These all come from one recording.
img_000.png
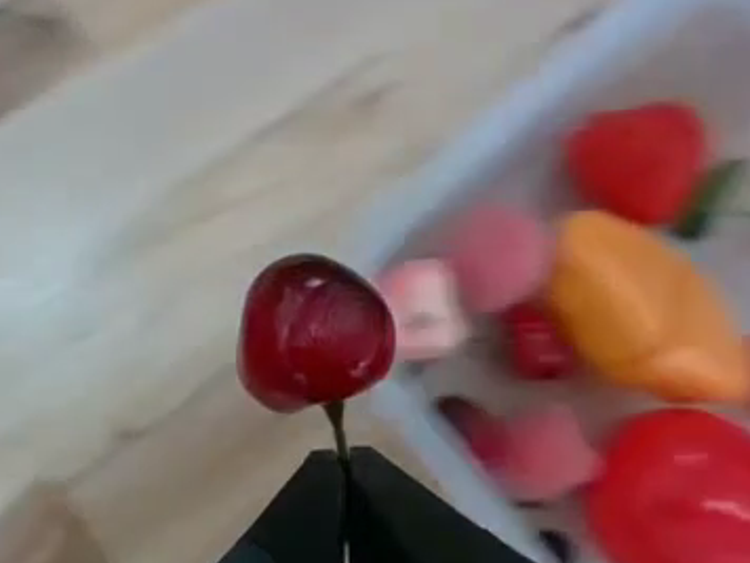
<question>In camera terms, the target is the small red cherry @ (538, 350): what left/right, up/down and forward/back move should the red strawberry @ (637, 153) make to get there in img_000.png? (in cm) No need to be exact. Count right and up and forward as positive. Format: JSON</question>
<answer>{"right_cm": -3, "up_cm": -6, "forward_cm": 0}</answer>
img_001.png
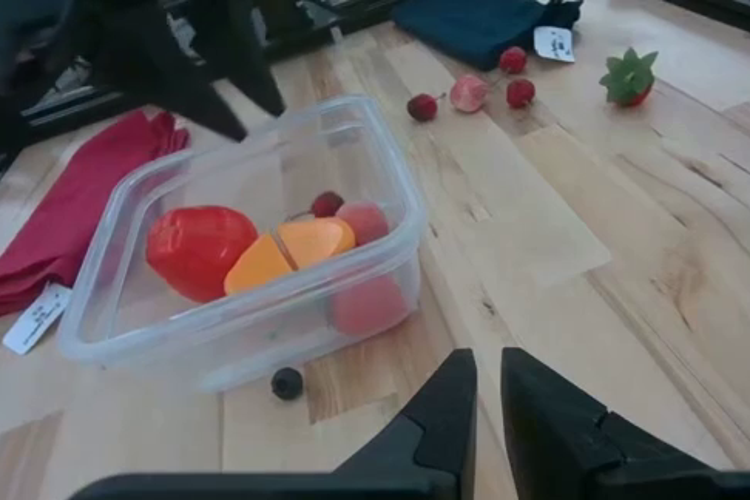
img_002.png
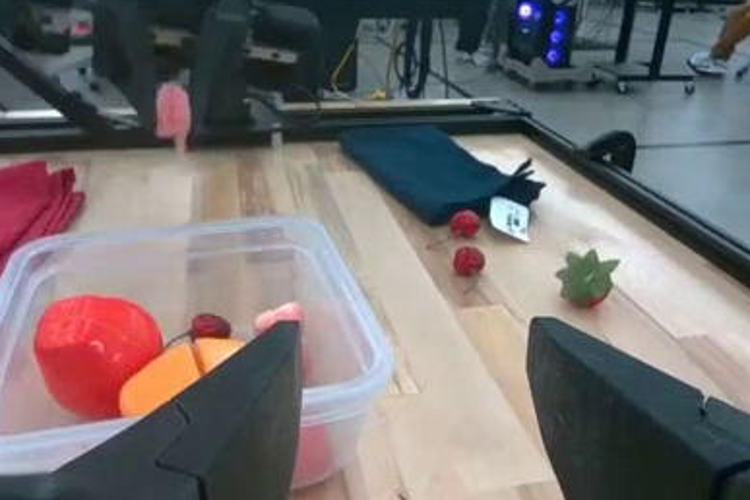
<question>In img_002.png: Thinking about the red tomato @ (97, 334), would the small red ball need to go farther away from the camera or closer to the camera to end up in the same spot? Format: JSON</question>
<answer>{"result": "closer"}</answer>
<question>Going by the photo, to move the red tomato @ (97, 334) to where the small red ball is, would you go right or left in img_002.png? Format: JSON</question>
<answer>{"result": "right"}</answer>
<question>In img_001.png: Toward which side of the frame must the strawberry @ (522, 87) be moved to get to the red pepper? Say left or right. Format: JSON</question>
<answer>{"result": "left"}</answer>
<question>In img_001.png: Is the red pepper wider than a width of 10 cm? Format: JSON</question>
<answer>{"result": false}</answer>
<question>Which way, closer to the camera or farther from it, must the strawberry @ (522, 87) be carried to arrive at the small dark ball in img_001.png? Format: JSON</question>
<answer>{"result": "closer"}</answer>
